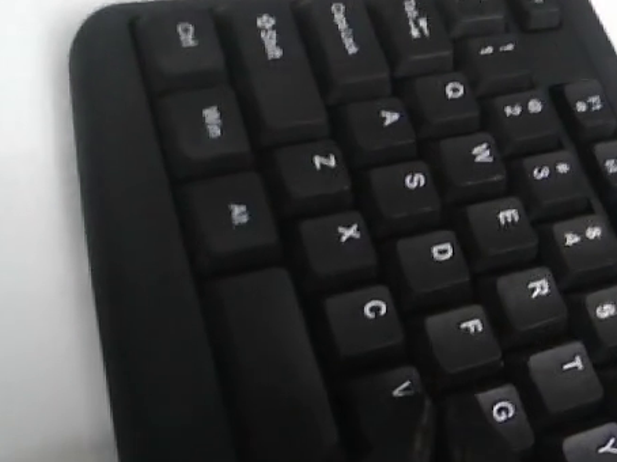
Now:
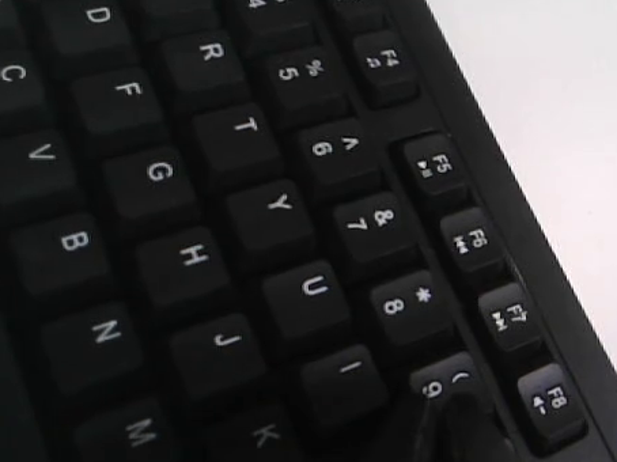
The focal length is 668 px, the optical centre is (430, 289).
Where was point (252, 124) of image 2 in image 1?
[576, 364]
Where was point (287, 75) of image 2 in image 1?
[602, 312]
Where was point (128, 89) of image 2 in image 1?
[470, 326]
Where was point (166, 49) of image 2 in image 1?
[499, 286]
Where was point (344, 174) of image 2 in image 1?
out of view
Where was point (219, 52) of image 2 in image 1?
[543, 289]
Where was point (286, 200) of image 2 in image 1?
[610, 446]
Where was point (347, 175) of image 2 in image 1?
out of view
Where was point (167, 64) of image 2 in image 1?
[501, 301]
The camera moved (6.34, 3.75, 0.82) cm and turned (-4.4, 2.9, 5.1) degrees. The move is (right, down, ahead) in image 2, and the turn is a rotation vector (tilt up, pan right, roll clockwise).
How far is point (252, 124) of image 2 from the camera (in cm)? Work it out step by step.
In image 1: (576, 364)
Lens distortion: small
Corrected for the turn = (576, 364) rotated by (4.4, -2.9, -5.1) degrees = (544, 300)
Disparity in x = 544 - 252 = 292 px
Pixels from centre = 544 - 430 = 114 px
Depth = (focal length · move right - pixels from centre · move ahead) / disparity = (668 · 6.34 - 114 · 0.82) / 292 = (4235.12 - 93.48) / 292 = 4141.64 / 292 = 14.2 cm
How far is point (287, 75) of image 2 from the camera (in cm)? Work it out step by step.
In image 1: (602, 312)
Lens distortion: small
Corrected for the turn = (602, 312) rotated by (4.4, -2.9, -5.1) degrees = (566, 247)
Disparity in x = 566 - 287 = 279 px
Pixels from centre = 566 - 430 = 136 px
Depth = (focal length · move right - pixels from centre · move ahead) / disparity = (668 · 6.34 - 136 · 0.82) / 279 = (4235.12 - 111.52) / 279 = 4123.6 / 279 = 14.8 cm
